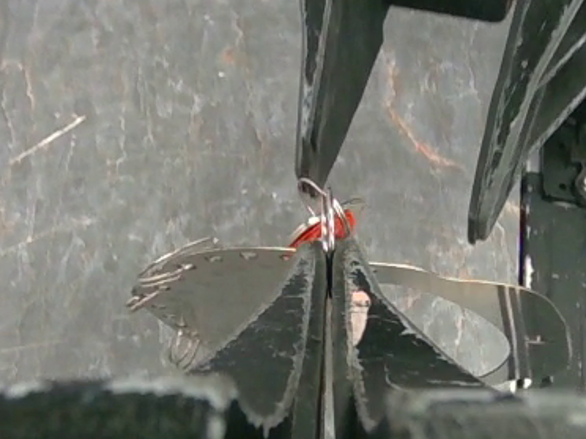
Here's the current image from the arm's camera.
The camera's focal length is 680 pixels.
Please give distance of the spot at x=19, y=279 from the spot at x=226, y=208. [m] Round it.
Roughly 0.16 meters.

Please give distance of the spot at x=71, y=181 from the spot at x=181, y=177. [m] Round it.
Roughly 0.09 meters.

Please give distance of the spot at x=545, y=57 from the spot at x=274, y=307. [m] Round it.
Roughly 0.09 meters.

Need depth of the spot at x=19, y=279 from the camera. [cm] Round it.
Roughly 52 centimeters.

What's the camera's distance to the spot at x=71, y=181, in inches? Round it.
Roughly 22 inches.

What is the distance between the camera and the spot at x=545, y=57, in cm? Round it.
Roughly 16 centimeters.

